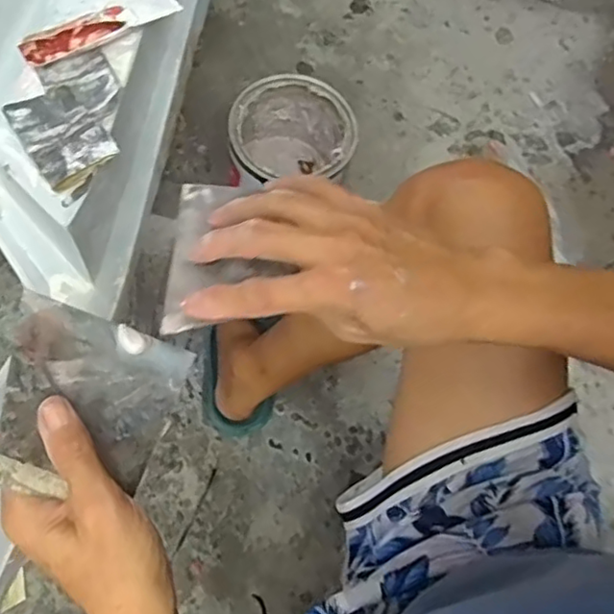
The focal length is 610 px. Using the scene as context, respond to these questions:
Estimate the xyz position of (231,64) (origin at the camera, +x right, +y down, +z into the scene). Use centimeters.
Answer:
(-12.8, -40.2, 96.8)

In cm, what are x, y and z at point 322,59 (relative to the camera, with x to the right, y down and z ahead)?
(2.3, -42.8, 102.6)

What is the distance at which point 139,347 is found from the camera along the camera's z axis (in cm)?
34.4

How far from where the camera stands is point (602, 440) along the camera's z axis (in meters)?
0.935

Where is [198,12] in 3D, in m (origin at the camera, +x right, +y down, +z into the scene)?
(-0.139, -0.376, 0.732)

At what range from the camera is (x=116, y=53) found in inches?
22.71

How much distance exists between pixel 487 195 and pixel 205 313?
267mm

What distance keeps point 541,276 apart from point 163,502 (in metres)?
0.606

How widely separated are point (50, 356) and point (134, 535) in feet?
0.332

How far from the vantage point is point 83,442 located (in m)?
0.303

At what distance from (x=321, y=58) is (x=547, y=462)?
765mm

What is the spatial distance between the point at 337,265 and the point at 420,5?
93.9cm

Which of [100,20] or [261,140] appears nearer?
[100,20]

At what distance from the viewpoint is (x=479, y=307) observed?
12.91 inches

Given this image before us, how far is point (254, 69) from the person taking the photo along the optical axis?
98.9cm

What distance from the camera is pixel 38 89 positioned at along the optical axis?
546mm

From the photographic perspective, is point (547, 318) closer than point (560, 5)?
Yes

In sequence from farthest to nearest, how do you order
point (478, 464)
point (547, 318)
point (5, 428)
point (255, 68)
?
point (255, 68) > point (478, 464) > point (547, 318) > point (5, 428)

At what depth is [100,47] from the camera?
0.573 m

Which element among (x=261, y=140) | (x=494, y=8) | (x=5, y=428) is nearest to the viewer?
(x=5, y=428)

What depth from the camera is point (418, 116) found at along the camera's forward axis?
102.3 cm

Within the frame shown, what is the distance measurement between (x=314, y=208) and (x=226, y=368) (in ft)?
1.504

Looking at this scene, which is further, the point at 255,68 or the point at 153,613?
the point at 255,68
